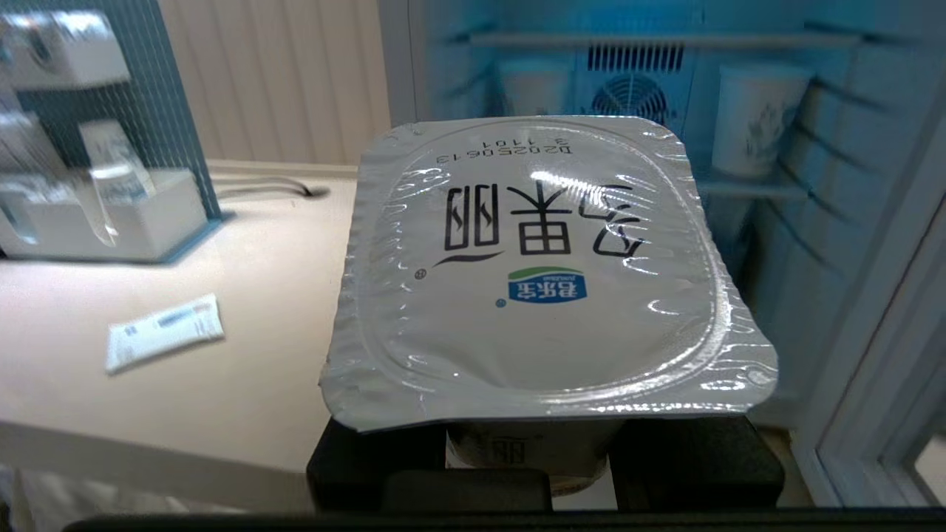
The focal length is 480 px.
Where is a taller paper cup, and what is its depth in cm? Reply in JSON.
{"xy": [753, 117], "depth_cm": 41.0}
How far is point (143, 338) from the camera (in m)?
0.577
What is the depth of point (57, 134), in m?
0.818
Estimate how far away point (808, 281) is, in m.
0.396
